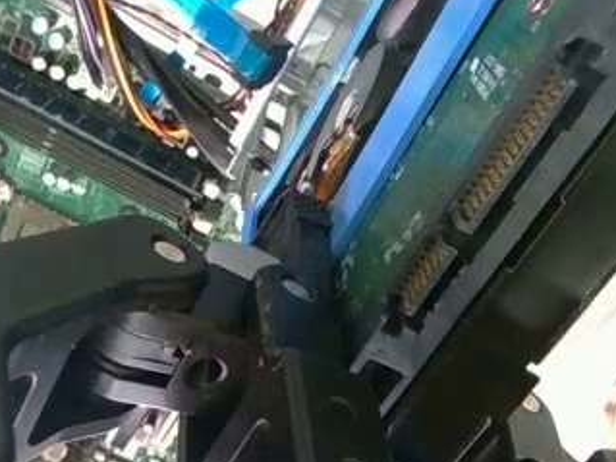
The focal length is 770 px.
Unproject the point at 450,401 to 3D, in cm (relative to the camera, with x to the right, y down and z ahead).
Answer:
(2.1, 2.5, 11.2)

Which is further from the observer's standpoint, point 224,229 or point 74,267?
point 224,229

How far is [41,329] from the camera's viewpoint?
0.08 m

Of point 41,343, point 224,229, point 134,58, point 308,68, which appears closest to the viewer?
point 41,343

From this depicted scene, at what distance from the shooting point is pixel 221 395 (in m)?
0.11

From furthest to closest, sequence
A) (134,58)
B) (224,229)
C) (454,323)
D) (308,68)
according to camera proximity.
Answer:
(224,229), (134,58), (308,68), (454,323)

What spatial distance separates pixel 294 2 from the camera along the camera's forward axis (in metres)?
0.31

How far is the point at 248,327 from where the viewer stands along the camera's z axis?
11.4 cm

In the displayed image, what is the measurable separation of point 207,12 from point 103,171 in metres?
0.20

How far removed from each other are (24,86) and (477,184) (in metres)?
0.31

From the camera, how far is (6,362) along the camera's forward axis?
0.251 feet

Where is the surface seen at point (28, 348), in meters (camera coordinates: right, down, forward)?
(-0.031, 0.013, 0.083)

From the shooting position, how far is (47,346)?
8.7cm

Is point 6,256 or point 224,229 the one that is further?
point 224,229

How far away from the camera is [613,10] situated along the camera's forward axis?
0.09 m

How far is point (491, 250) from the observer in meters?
0.10

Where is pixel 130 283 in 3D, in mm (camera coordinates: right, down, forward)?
(-23, 7, 101)

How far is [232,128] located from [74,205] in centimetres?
12.7

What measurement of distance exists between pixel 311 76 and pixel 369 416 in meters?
0.17

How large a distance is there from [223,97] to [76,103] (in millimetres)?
76

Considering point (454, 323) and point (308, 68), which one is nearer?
point (454, 323)

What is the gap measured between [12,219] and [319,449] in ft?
1.23

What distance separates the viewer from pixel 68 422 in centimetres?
10.0
